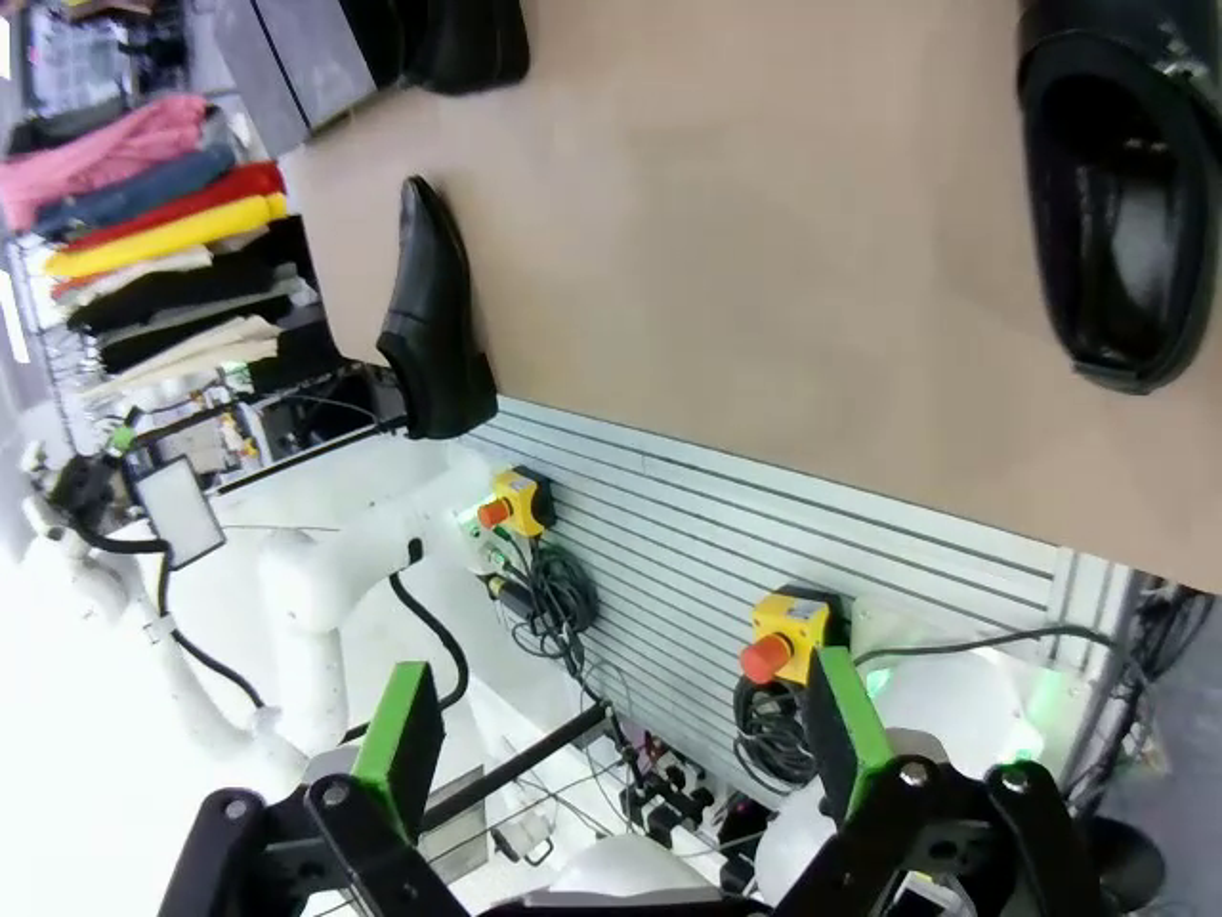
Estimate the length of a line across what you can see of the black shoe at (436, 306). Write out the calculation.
Real size ≈ 8.8 cm
Endpoints: (386, 317), (470, 299)
Size in pixels = √((470 - 386)² + (317 - 299)²) = 86 px
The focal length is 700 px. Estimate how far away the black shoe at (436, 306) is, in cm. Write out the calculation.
Distance from the camera = focal length · real size / size in pixels = 700 · 8.8 / 86 = 71.6 cm
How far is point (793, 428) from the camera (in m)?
0.441
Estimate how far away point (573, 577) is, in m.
1.031
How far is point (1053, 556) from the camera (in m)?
0.451
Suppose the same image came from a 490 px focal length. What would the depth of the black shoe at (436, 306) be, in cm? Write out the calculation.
Distance from the camera = focal length · real size / size in pixels = 490 · 8.8 / 86 = 50.1 cm
